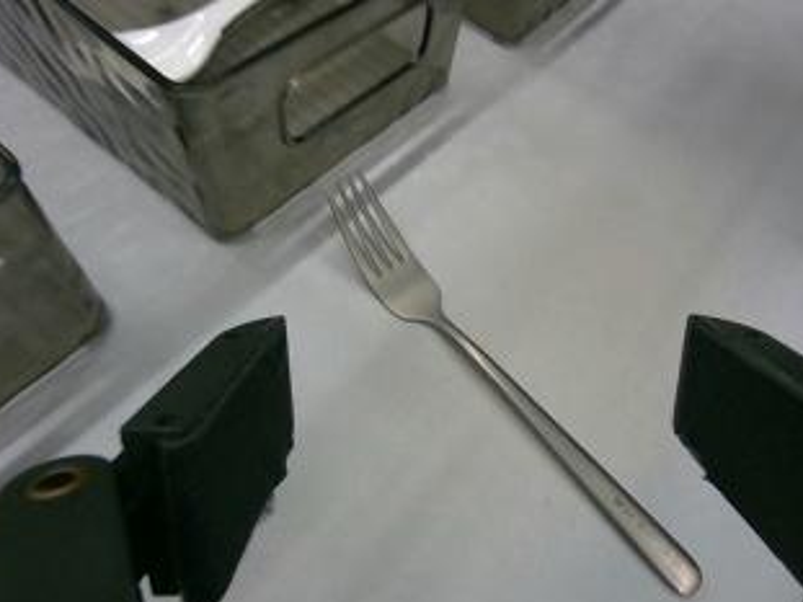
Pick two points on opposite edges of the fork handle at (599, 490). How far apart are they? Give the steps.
Physical size ≈ 13.1 cm
Endpoints: (431, 322), (698, 589)
Size in pixels = sqrt((698 - 431)^2 + (589 - 322)^2) = 378 px
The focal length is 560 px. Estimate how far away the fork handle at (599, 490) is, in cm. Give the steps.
Depth = focal length * physical size / size in pixels = 560 * 13.1 / 378 = 19.4 cm
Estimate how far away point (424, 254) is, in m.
0.24
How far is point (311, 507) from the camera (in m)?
0.18
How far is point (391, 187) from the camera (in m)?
0.25
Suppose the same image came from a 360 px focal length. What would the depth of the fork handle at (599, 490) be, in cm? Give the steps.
Depth = focal length * physical size / size in pixels = 360 * 13.1 / 378 = 12.5 cm
